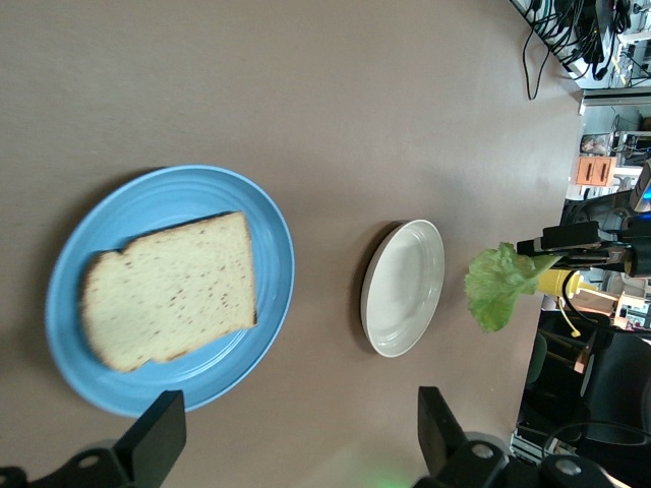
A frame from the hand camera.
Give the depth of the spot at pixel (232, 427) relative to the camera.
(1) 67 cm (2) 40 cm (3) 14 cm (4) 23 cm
2
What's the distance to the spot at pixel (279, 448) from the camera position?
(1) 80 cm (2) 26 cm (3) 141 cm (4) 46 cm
4
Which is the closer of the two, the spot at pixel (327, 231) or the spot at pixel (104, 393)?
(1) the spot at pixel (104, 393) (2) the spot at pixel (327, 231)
1
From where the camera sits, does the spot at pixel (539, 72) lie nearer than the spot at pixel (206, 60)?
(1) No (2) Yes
1
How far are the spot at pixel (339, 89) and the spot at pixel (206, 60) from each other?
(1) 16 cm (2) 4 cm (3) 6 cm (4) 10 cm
1
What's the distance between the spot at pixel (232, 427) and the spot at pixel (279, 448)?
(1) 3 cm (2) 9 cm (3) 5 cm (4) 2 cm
2
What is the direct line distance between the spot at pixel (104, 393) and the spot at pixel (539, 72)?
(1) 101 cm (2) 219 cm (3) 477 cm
1
